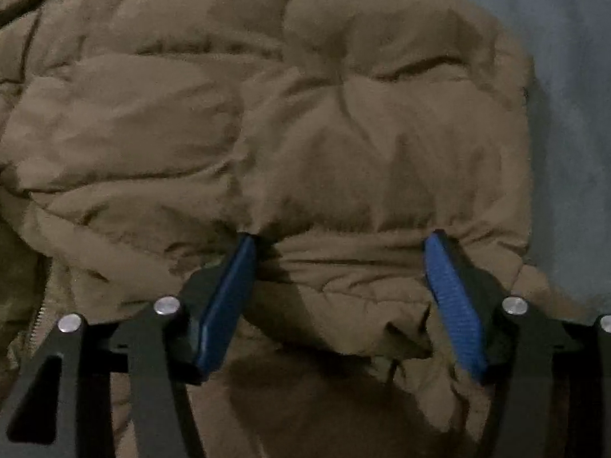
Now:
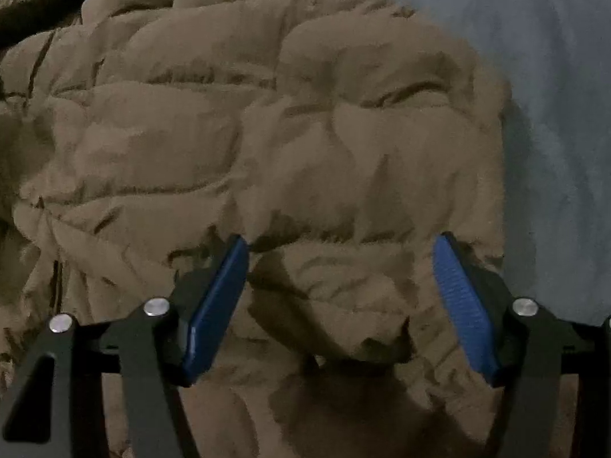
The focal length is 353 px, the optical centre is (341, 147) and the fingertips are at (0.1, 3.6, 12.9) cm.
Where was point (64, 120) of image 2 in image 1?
[49, 101]
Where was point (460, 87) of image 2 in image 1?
[480, 59]
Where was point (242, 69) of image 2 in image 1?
[243, 38]
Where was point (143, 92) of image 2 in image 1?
[132, 65]
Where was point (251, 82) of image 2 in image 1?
[253, 51]
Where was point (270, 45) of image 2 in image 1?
[273, 11]
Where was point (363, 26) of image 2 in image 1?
out of view
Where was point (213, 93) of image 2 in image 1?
[210, 64]
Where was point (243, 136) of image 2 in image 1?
[245, 113]
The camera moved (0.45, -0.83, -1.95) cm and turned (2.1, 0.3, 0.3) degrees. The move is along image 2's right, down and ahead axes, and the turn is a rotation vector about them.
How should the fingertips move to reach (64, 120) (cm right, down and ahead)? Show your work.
In image 1: (49, 101)
Lens distortion: too large to triangulate
Estimated depth ≈ 13.5 cm
Right of the camera ≈ -13.8 cm
Down from the camera ≈ -1.3 cm
Offset = (right, down, depth) - fingertips = (-13.8, -1.3, 13.5) - (0.1, 3.6, 12.9) = (-13.9, -4.9, 0.6) cm
Would closing now pinch that exact spot? no
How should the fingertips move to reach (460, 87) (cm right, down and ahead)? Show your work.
In image 1: (480, 59)
Lens distortion: too large to triangulate
Estimated depth ≈ 14.2 cm
Right of the camera ≈ 5.0 cm
Down from the camera ≈ -2.6 cm
Offset = (right, down, depth) - fingertips = (5.0, -2.6, 14.2) - (0.1, 3.6, 12.9) = (4.9, -6.2, 1.3) cm
Would closing now pinch that exact spot? no
